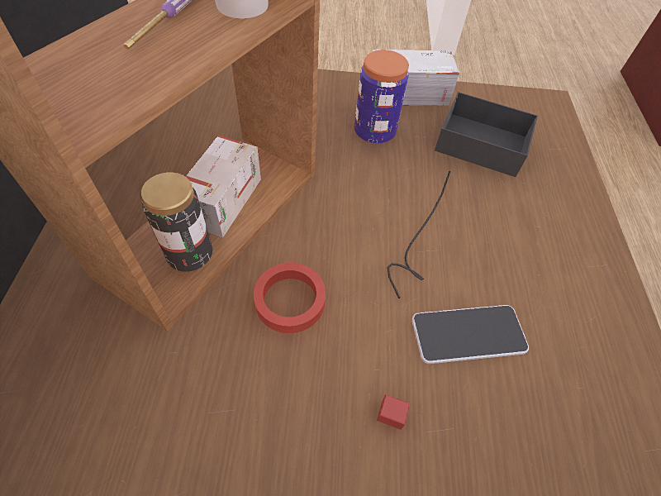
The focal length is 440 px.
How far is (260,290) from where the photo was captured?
0.628m

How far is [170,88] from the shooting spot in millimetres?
416

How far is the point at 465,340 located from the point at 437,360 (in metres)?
0.054

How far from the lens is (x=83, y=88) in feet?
1.343

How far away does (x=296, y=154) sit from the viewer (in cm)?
76.5

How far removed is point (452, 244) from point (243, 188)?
1.152 feet

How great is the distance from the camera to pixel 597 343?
2.080 feet

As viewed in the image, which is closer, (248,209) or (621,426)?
(621,426)

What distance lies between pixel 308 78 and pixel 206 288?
1.106 ft

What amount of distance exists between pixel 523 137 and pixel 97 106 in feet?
2.534

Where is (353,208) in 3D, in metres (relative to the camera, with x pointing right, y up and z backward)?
(0.039, 0.067, -0.755)

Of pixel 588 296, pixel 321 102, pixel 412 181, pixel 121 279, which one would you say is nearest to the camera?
pixel 121 279

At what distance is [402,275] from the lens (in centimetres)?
68.3

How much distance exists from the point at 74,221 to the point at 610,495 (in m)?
0.684

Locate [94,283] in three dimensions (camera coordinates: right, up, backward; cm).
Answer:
(-34.6, -5.3, -64.7)

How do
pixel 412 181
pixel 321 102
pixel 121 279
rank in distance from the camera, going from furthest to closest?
pixel 321 102
pixel 412 181
pixel 121 279

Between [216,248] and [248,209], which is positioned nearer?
[216,248]

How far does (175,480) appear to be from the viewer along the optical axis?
508 millimetres

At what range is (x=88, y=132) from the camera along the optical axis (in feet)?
1.233

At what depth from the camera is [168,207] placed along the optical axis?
0.537m

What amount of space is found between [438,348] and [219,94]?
0.667 metres

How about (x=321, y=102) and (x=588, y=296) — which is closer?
(x=588, y=296)

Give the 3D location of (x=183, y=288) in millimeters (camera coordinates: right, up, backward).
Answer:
(-213, -58, -638)
